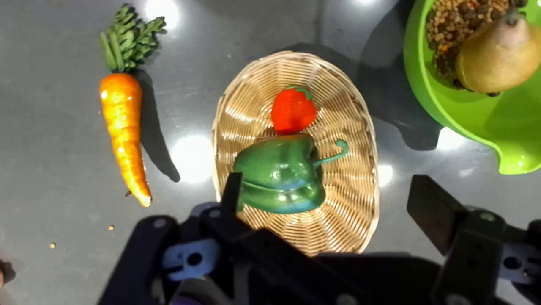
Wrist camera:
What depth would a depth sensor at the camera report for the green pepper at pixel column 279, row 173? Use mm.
It's about 267 mm away.

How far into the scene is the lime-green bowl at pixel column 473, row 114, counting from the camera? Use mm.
It's 322 mm away.

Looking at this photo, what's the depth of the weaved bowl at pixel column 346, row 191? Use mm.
Somewhere near 338 mm.

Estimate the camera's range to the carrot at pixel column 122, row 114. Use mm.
About 311 mm.

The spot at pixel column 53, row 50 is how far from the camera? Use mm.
Somewhere near 344 mm.

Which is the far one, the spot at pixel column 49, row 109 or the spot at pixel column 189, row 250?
Farther: the spot at pixel column 49, row 109

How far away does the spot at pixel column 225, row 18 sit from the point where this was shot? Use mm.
That's 333 mm.

